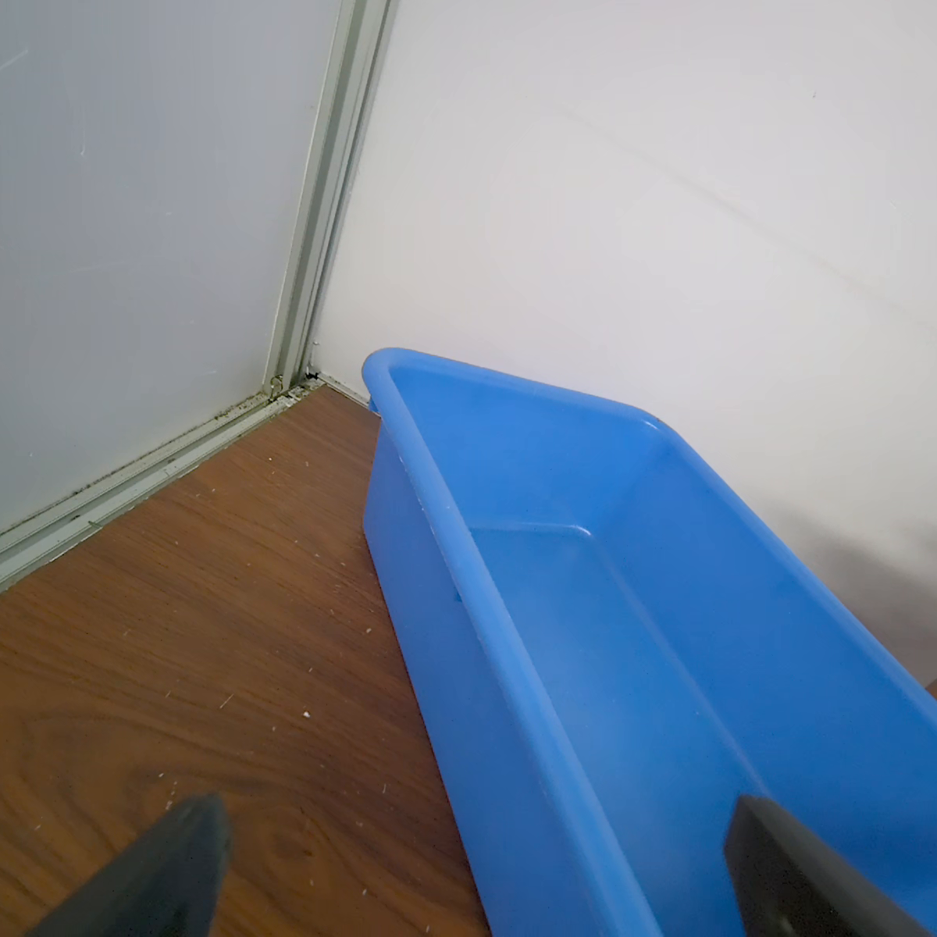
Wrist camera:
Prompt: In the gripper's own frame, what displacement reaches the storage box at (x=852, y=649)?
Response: Right: 25.6 centimetres, down: 14.7 centimetres, forward: 20.8 centimetres.

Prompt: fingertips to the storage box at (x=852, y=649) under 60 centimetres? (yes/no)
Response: Yes.

